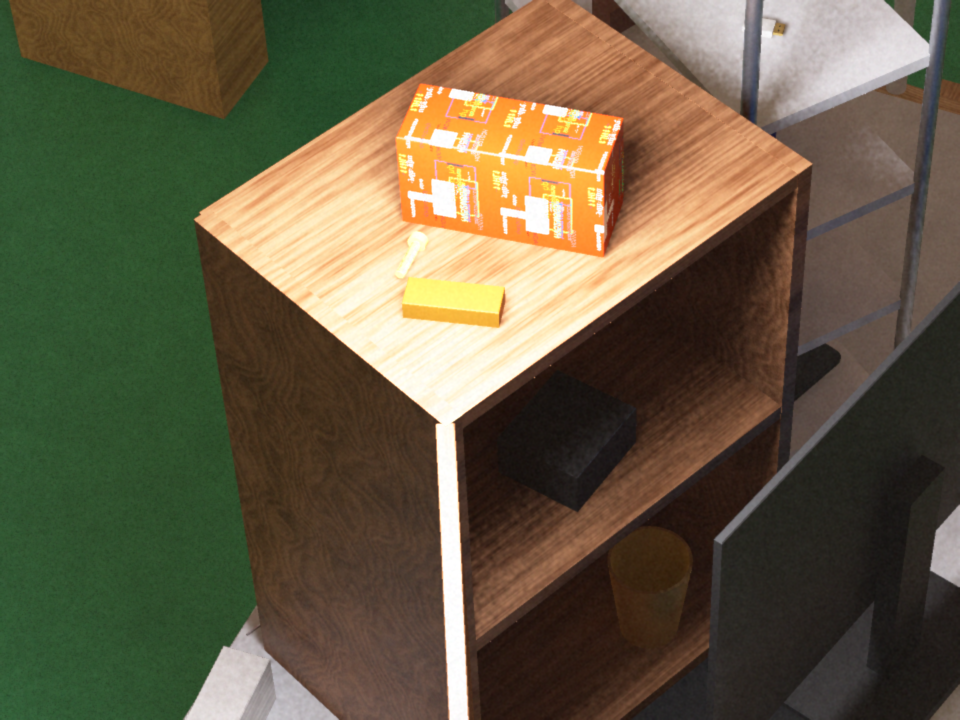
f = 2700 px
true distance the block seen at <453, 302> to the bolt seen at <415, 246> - 0.08 m
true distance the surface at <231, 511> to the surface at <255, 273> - 1.72 m
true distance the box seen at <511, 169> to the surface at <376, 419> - 0.23 m
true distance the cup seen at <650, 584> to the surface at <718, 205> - 0.56 m
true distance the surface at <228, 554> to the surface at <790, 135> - 1.43 m
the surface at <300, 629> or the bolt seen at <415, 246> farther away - The surface at <300, 629>
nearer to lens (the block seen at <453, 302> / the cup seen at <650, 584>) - The block
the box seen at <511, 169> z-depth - 2.13 m
